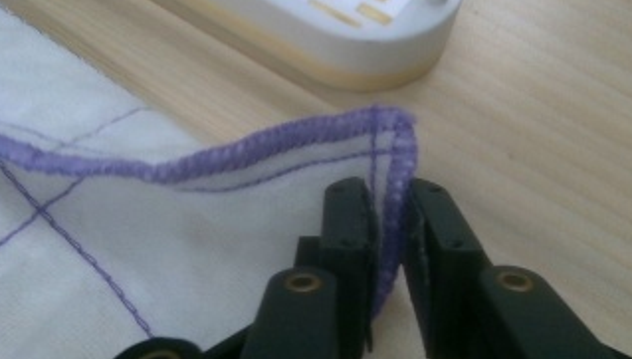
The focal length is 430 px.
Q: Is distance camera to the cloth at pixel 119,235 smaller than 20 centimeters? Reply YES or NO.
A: YES
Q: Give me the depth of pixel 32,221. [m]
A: That's 0.115 meters.
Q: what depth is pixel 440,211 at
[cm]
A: 8.6 centimeters, roughly.
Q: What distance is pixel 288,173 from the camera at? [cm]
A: Roughly 12.3 centimeters.
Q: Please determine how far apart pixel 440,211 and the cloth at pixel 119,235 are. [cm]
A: Around 7.9 centimeters.
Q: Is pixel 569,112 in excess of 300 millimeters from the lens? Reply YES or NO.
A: NO
